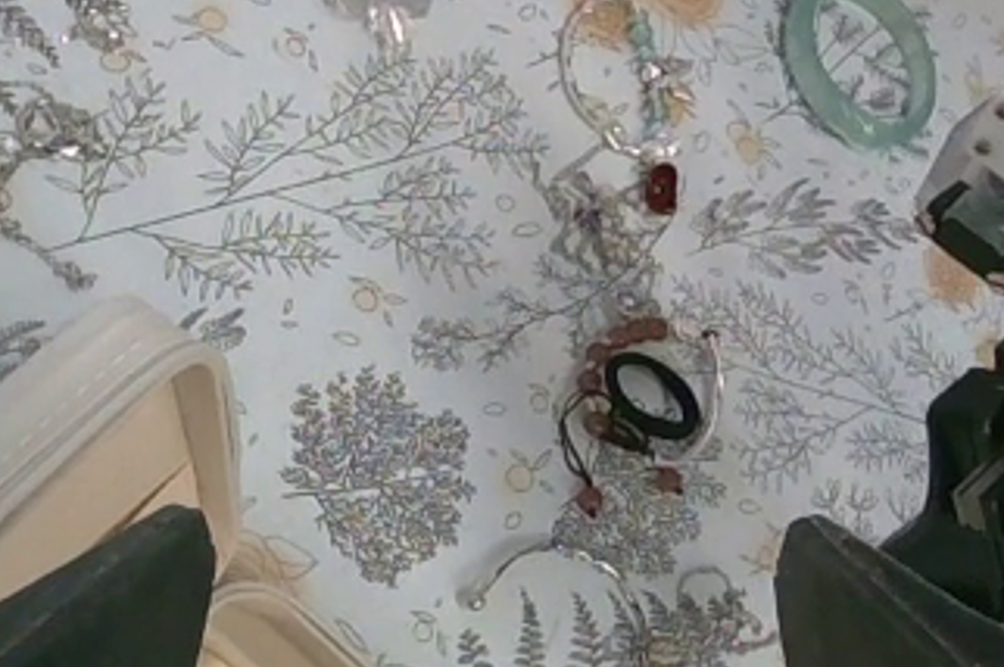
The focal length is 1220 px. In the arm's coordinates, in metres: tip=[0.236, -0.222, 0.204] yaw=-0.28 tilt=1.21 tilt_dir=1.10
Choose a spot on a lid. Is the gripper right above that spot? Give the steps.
Lid: at (123, 366)
Going straight down, the gripper lands at: (142, 653)
Offset right in the picture ≈ -0.031 m
Offset up in the picture ≈ 0.040 m
Picture right, in the arm's axes = (cos(yaw), sin(yaw)) = (cos(-0.28), sin(-0.28)) = (0.961, -0.276)
Picture up, in the arm's axes = (-sin(yaw), cos(yaw)) = (0.276, 0.961)
Move = offset right × picture right + offset up × picture up = -0.031 × (0.961, -0.276) + 0.040 × (0.276, 0.961) = (-0.019, 0.047) m
Target = tip + move = (0.236, -0.222) + (-0.019, 0.047) = (0.217, -0.175) m
Length of the move = √((-0.019)² + 0.047²) = 0.051 m
Lined up (within 0.02 m)? 0.051 ≥ 0.02, so no
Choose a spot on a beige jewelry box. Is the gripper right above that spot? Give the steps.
Beige jewelry box: at (110, 428)
Going straight down, the gripper lands at: (142, 653)
Offset right in the picture ≈ -0.032 m
Offset up in the picture ≈ 0.028 m
Picture right, in the arm's axes = (cos(yaw), sin(yaw)) = (cos(-0.28), sin(-0.28)) = (0.961, -0.276)
Picture up, in the arm's axes = (-sin(yaw), cos(yaw)) = (0.276, 0.961)
Move = offset right × picture right + offset up × picture up = -0.032 × (0.961, -0.276) + 0.028 × (0.276, 0.961) = (-0.023, 0.036) m
Target = tip + move = (0.236, -0.222) + (-0.023, 0.036) = (0.213, -0.186) m
Length of the move = √((-0.023)² + 0.036²) = 0.043 m
Lined up (within 0.02 m)? 0.043 ≥ 0.02, so no
